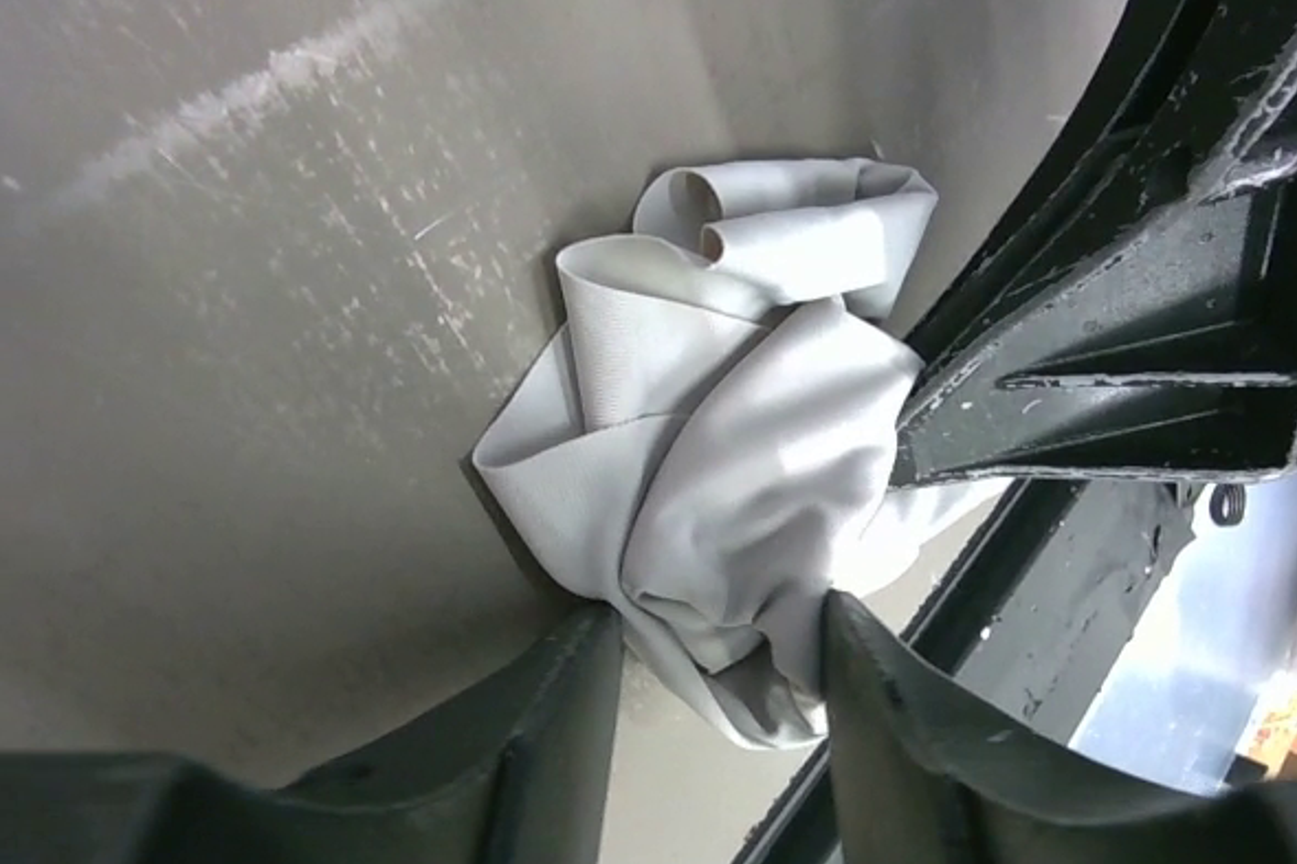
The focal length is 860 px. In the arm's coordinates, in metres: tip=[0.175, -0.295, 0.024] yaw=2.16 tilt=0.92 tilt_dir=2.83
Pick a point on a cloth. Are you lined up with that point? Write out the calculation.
Cloth: pixel (686, 458)
Where the gripper would land if it went straight down: (715, 613)
Offset right in the picture ≈ -0.005 m
Offset up in the picture ≈ 0.029 m
Picture right, in the arm's axes = (cos(yaw), sin(yaw)) = (cos(2.16), sin(2.16)) = (-0.556, 0.831)
Picture up, in the arm's axes = (-sin(yaw), cos(yaw)) = (-0.831, -0.556)
Move = offset right × picture right + offset up × picture up = -0.005 × (-0.556, 0.831) + 0.029 × (-0.831, -0.556) = (-0.021, -0.020) m
Goal = tip + move = (0.175, -0.295) + (-0.021, -0.020) = (0.154, -0.315) m
Length of the move = √((-0.021)² + (-0.020)²) = 0.029 m
Lined up (within 0.02 m)? 0.029 ≥ 0.02, so no
